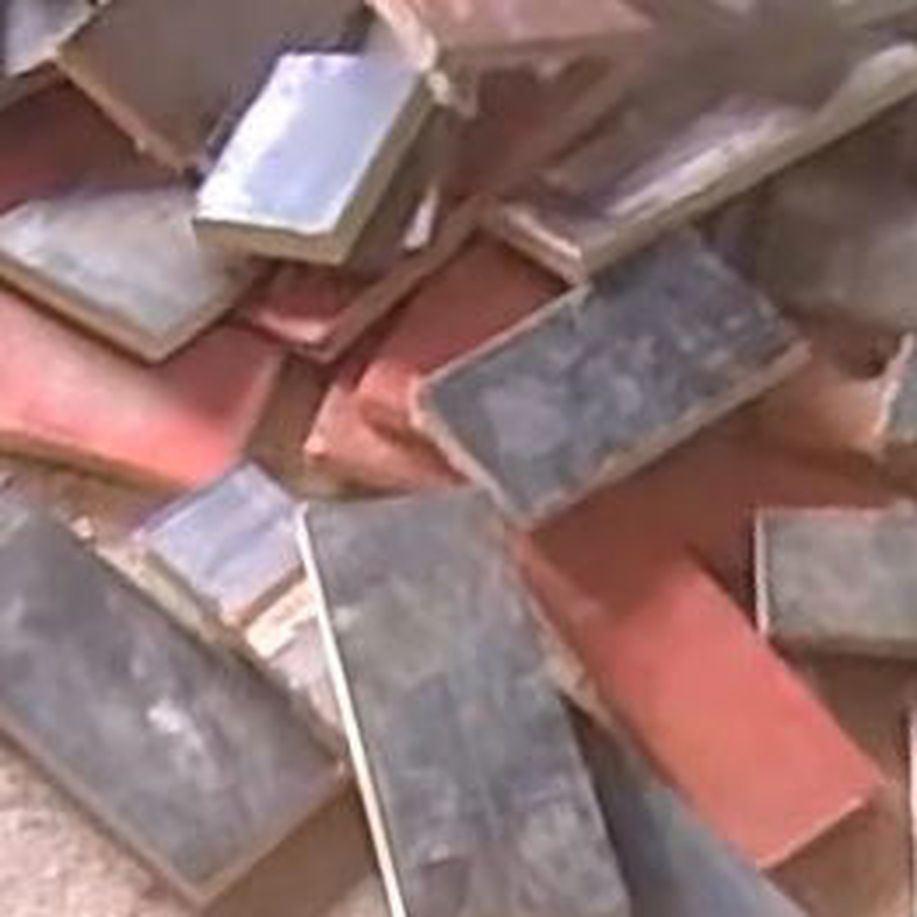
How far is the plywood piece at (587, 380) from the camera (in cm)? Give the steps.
Opposite edges: (457, 472), (757, 289)
True size ≈ 11.9 cm
Apparent size = sqrt((757 - 457)^2 + (472 - 289)^2) = 351 px
Focal length ≈ 2300 px
Distance = focal length * true size / apparent size = 2300 * 11.9 / 351 = 78.0 cm
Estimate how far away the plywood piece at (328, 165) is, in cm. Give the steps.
Opposite edges: (383, 39), (249, 255)
True size ≈ 9.2 cm
Apparent size = sqrt((383 - 249)^2 + (255 - 39)^2) = 254 px
Distance = focal length * true size / apparent size = 2300 * 9.2 / 254 = 83.3 cm
